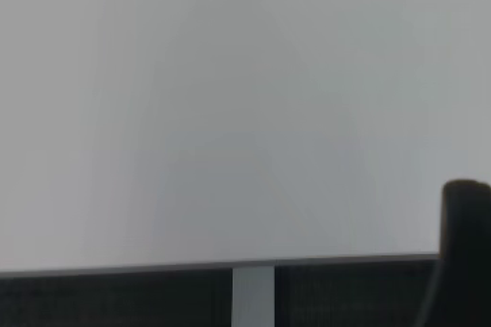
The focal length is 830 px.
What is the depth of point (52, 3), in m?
0.53
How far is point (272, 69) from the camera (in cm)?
50.5
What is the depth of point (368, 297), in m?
1.18
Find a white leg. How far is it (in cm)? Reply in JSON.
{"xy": [253, 318], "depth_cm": 114.8}
